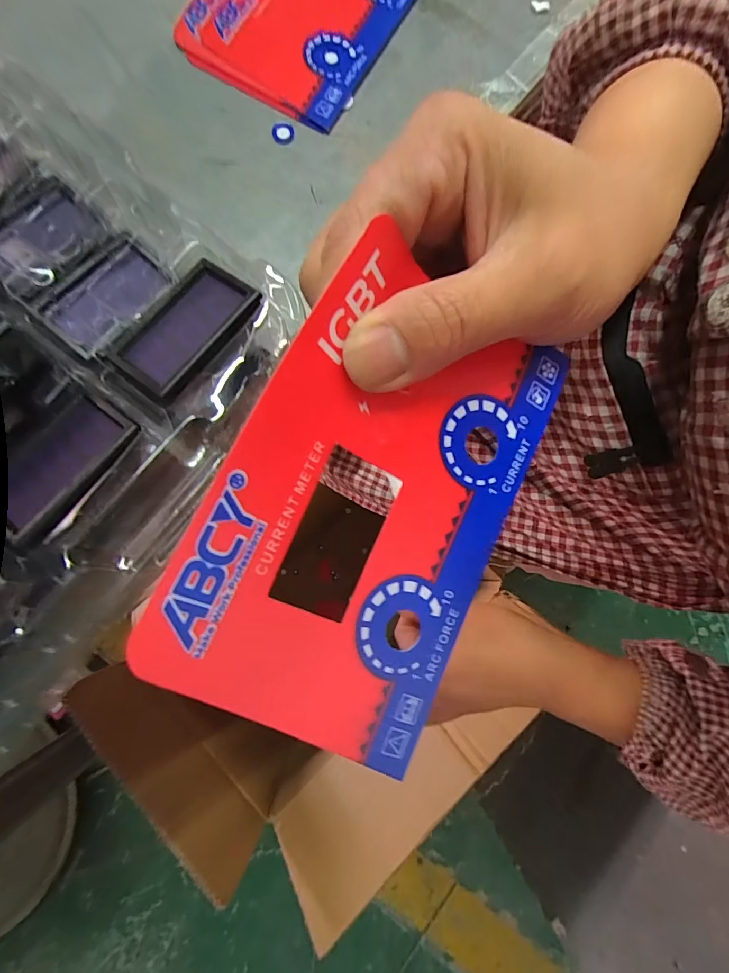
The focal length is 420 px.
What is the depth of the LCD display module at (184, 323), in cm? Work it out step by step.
Opposite edges: (237, 278), (134, 386)
Physical size ≈ 4.5 cm
Apparent size = √((237 - 134)² + (386 - 278)²) = 149 px
Depth = focal length × physical size / apparent size = 420 × 4.5 / 149 = 12.7 cm
